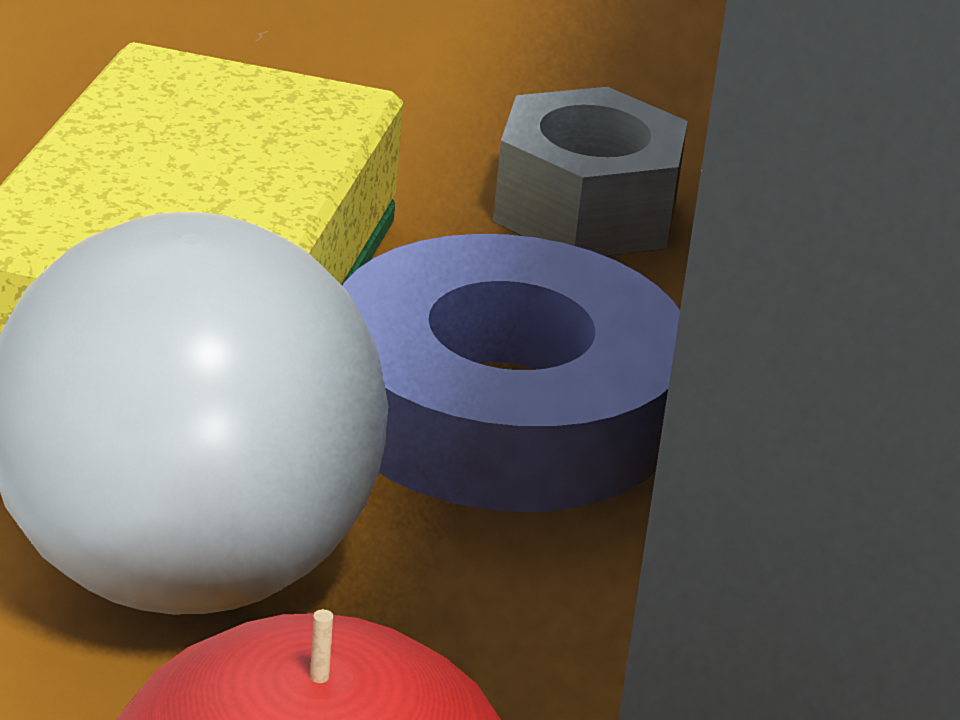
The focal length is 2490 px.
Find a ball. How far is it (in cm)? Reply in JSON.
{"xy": [188, 413], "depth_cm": 38.2}
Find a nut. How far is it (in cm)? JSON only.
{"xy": [590, 187], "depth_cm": 52.6}
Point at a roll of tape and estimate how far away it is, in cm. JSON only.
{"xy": [517, 415], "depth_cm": 44.9}
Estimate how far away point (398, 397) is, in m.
0.451
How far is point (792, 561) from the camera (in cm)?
29.8
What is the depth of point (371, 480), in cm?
41.0
